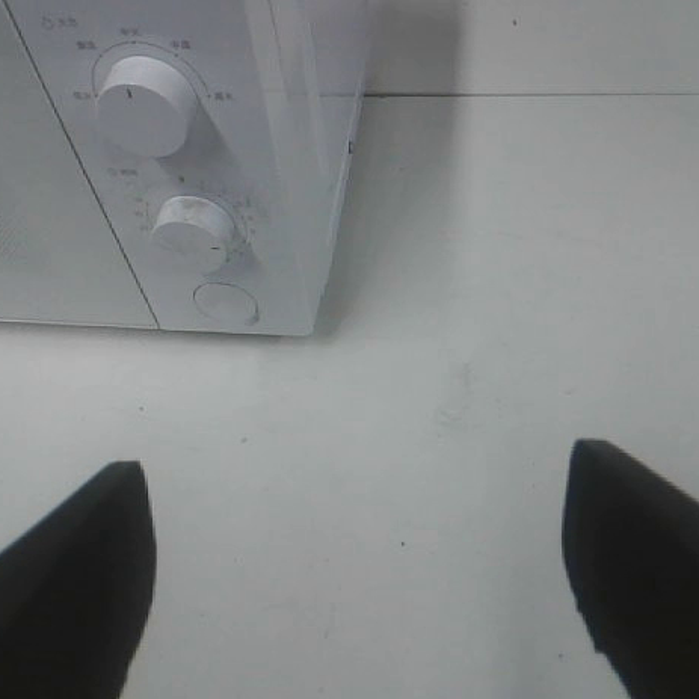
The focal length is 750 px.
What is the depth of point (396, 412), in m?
0.419
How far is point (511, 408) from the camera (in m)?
0.416
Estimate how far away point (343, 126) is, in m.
0.503
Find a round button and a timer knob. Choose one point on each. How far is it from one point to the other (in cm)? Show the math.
Round button: pixel (148, 103), depth: about 29.8 cm
Timer knob: pixel (195, 227), depth: about 35.1 cm
Gap in the image plane: about 4.4 cm
Depth gap = 35.1 - 29.8 = 5.3 cm
Total distance = sqrt(gap in the image plane^2 + depth gap^2) = sqrt(4.4^2 + 5.3^2) = 6.9 cm
